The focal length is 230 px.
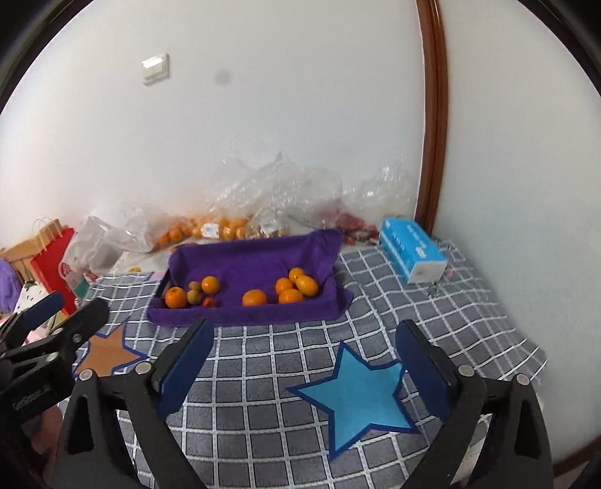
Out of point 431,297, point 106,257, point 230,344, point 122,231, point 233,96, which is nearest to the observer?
point 230,344

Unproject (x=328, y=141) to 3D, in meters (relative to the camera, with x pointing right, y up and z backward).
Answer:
(0.065, 0.316, -0.581)

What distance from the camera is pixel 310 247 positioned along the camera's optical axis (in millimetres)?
495

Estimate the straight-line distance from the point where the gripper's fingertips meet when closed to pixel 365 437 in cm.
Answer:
20.6

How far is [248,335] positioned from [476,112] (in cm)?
70.4

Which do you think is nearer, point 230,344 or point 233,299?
point 230,344

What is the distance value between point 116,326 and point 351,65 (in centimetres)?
83.3

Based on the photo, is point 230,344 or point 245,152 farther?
point 245,152

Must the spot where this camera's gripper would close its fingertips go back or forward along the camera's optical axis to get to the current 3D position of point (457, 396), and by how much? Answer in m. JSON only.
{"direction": "back", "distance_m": 0.073}

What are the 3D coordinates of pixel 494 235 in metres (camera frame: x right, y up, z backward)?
(0.448, 0.050, -0.408)

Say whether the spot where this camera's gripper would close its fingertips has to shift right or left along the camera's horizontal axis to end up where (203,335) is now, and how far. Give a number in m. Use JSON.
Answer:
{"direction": "left", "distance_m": 0.048}

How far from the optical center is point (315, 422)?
226 mm

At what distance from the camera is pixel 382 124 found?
1.831 ft

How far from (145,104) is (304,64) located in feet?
1.523

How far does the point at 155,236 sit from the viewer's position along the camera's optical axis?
1.667ft

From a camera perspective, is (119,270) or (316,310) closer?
(316,310)

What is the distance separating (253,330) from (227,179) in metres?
0.386

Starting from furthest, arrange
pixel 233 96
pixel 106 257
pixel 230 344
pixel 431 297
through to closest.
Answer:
pixel 106 257
pixel 233 96
pixel 431 297
pixel 230 344

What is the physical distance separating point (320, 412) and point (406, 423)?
110mm

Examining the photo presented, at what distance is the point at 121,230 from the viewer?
16.90 inches

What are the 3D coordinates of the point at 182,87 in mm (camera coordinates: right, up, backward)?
(-336, 462, -442)

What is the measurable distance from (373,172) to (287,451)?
2.240ft

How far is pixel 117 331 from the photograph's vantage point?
31.8cm

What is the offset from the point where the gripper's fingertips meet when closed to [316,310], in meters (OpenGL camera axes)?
(0.018, -0.049, -0.229)

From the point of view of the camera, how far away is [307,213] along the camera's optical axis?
0.537 m

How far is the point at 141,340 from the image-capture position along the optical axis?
1.028ft

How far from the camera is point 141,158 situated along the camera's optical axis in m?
0.529
